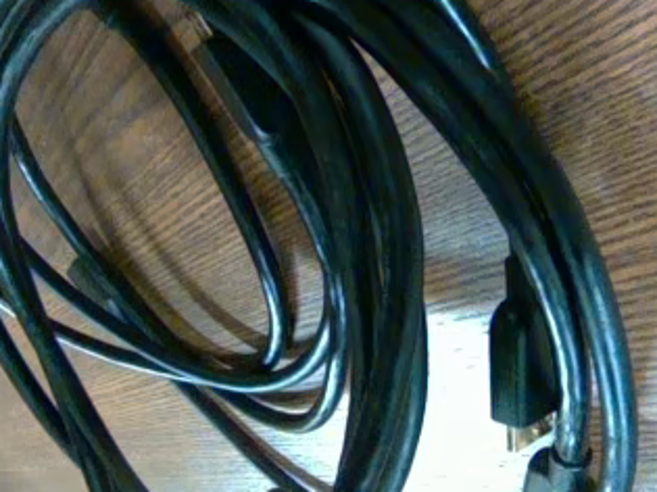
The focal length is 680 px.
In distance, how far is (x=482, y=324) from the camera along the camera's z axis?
0.140 m

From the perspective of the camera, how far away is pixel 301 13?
0.108 metres

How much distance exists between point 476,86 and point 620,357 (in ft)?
0.153

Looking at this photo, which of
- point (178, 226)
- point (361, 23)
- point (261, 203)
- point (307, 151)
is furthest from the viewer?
point (178, 226)

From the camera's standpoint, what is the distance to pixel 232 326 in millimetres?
203

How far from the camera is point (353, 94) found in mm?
112

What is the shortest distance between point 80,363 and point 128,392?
0.108 feet

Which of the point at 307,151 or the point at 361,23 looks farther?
the point at 307,151

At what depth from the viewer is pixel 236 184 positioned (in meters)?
0.163

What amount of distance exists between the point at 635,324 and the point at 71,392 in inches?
5.14

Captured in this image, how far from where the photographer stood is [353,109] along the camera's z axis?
11.3cm

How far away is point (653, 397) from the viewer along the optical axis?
12.3 cm

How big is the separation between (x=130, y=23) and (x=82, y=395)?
3.62 inches

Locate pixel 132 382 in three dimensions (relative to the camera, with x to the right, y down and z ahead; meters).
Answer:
(-0.081, 0.057, 0.276)

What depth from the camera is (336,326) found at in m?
0.148

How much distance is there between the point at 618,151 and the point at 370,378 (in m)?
0.057

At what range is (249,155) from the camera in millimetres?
158

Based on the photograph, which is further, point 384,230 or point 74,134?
point 74,134

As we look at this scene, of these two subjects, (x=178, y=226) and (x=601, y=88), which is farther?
(x=178, y=226)

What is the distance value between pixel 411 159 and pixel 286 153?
0.025 metres

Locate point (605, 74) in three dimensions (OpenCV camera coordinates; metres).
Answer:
(0.040, -0.025, 0.101)

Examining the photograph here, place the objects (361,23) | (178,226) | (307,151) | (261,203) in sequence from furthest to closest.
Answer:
(178,226) > (261,203) > (307,151) > (361,23)

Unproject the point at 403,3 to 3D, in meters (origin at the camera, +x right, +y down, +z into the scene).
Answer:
(0.011, -0.035, 0.100)
